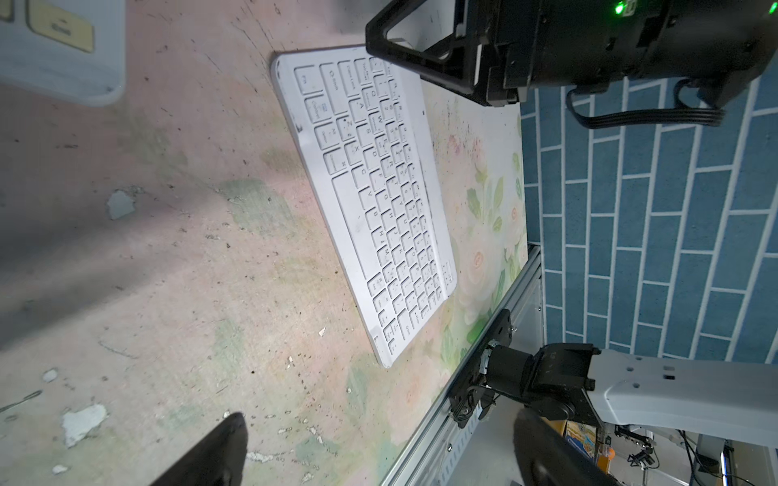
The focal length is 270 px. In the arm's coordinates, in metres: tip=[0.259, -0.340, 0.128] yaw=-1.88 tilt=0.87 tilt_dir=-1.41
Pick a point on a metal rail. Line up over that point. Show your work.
Metal rail: pixel (439, 419)
Where the gripper would land: (252, 330)
Gap right in the image ≈ 0.223 m
Gap up in the image ≈ -0.173 m
Image right, in the arm's axes = (cos(yaw), sin(yaw)) = (cos(-1.88), sin(-1.88)) = (-0.304, -0.953)
Image up, in the arm's axes = (-sin(yaw), cos(yaw)) = (0.953, -0.304)
Move = gap right × image right + gap up × image up = 0.223 × (-0.304, -0.953) + (-0.173) × (0.953, -0.304) = (-0.233, -0.160) m
Goal = tip + move = (0.259, -0.340) + (-0.233, -0.160) = (0.026, -0.500) m
Distance to move = √((-0.233)² + (-0.160)²) = 0.283 m
Lined up to begin with (within 0.02 m)? 0.283 ≥ 0.02, so no
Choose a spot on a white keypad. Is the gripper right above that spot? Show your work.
White keypad: pixel (378, 201)
Where the gripper would land: (252, 330)
Gap right in the image ≈ 0.109 m
Gap up in the image ≈ 0.080 m
Image right, in the arm's axes = (cos(yaw), sin(yaw)) = (cos(-1.88), sin(-1.88)) = (-0.304, -0.953)
Image up, in the arm's axes = (-sin(yaw), cos(yaw)) = (0.953, -0.304)
Move = gap right × image right + gap up × image up = 0.109 × (-0.304, -0.953) + 0.080 × (0.953, -0.304) = (0.043, -0.128) m
Goal = tip + move = (0.259, -0.340) + (0.043, -0.128) = (0.302, -0.468) m
Distance to move = √(0.043² + (-0.128)²) = 0.135 m
Lined up (within 0.02 m)? 0.135 ≥ 0.02, so no
